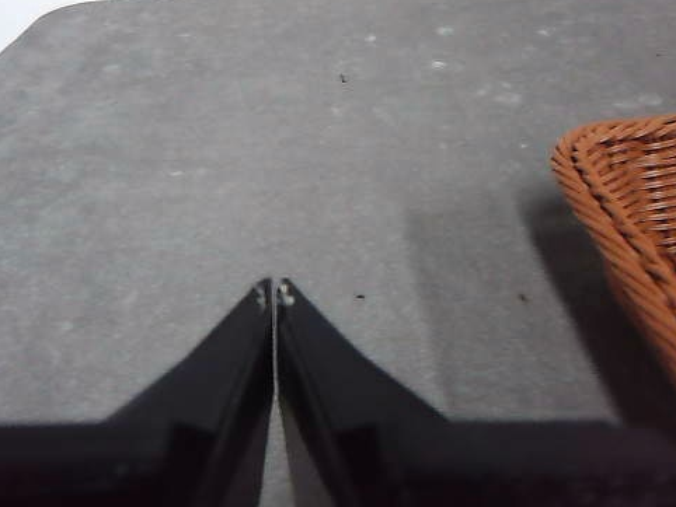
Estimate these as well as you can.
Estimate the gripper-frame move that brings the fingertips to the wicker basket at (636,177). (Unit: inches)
right: 6.5 inches, down: 1.3 inches and forward: 6.2 inches
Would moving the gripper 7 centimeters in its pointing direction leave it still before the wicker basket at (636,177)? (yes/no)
yes
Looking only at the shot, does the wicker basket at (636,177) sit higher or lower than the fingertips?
higher
